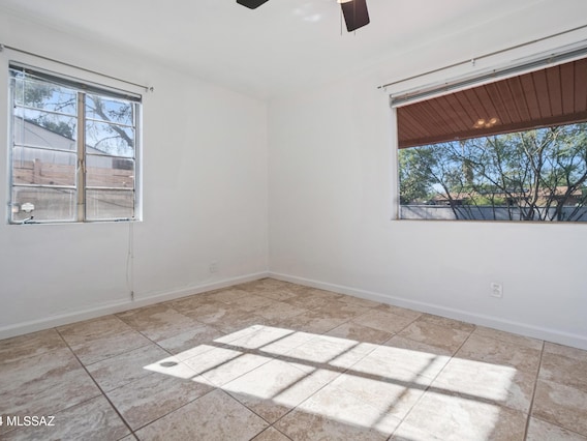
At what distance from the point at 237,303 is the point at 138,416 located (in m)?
1.76

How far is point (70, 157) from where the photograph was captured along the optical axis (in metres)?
2.74

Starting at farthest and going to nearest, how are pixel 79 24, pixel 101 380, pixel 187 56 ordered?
pixel 187 56
pixel 79 24
pixel 101 380

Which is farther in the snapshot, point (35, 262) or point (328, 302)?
point (328, 302)

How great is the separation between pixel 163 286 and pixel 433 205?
3.02 meters

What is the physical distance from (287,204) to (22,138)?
9.17 feet

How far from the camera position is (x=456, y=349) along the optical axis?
2121mm

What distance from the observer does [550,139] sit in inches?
91.8

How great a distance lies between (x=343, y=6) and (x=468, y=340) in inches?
102

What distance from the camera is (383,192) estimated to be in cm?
314

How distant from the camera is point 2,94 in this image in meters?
2.36

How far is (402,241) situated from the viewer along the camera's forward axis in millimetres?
3021

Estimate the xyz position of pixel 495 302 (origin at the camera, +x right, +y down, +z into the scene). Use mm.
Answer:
(1729, 703, 2481)

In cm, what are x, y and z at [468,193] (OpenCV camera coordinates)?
(166, -26, 274)

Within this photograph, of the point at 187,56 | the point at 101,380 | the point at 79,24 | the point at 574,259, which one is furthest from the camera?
the point at 187,56

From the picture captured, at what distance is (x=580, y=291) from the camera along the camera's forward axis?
83.8 inches

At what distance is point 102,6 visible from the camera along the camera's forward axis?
7.62 feet

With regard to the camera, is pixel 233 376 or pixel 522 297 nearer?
pixel 233 376

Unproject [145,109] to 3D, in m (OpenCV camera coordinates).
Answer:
(-1.58, -1.18, 3.13)

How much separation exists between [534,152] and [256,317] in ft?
9.21

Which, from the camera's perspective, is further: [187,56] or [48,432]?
[187,56]

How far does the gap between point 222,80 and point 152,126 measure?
1070 mm

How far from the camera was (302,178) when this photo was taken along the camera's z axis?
395 cm
